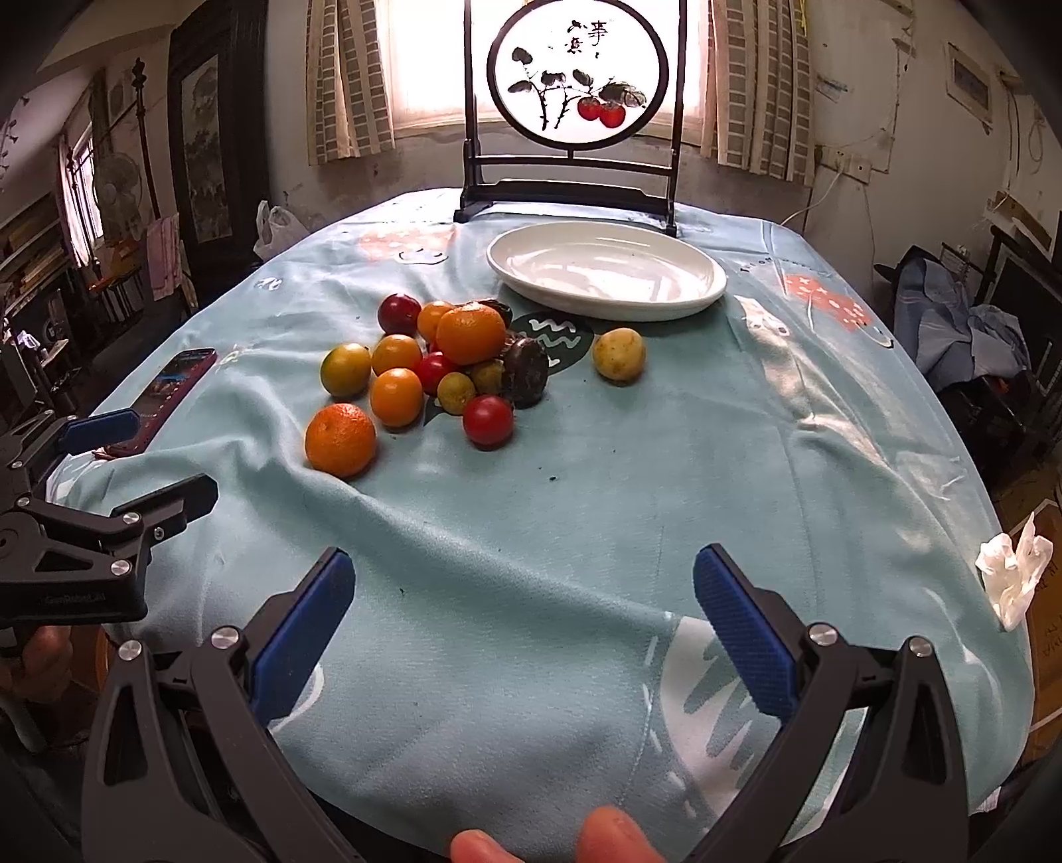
The camera depth at the yellow fruit is 27.4 centimetres.
Side to side, the width of the yellow fruit is about 3.9 centimetres.
